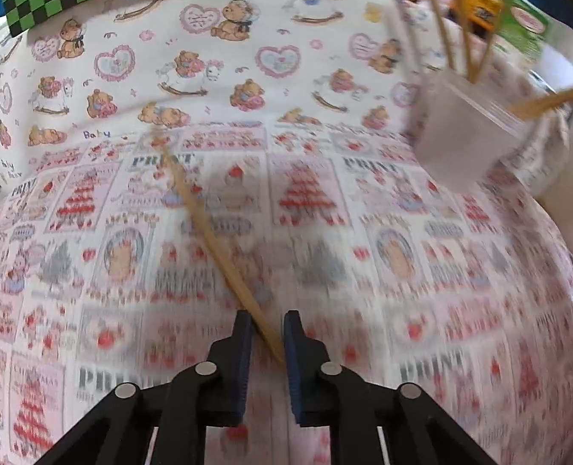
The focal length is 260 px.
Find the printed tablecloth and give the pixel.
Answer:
(415, 265)

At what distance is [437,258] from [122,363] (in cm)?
21.2

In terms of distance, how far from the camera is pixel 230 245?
0.15 meters

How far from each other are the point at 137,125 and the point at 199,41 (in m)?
0.11

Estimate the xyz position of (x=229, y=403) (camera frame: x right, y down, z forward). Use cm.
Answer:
(-1.5, 4.9, 6.2)

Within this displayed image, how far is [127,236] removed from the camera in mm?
146

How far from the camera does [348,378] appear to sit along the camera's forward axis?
0.231 ft

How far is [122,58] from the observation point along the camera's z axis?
0.510ft

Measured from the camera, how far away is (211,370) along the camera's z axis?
7.0cm

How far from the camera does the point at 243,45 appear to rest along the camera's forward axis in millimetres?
180

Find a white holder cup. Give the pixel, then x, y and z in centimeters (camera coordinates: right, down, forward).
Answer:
[462,138], at (15.1, -8.2, 17.6)

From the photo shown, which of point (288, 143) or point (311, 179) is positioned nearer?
point (311, 179)

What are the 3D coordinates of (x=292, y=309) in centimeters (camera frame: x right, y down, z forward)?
(0.4, 4.1, 13.5)

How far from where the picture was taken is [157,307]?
0.12 meters

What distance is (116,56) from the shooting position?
0.15 metres

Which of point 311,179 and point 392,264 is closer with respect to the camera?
point 392,264

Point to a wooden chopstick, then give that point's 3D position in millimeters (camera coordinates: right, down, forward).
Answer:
[223,257], at (-36, 14, 145)

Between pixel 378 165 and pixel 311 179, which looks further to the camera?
pixel 378 165

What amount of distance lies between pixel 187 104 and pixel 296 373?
0.793ft

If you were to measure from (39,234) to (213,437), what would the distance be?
7.47 inches
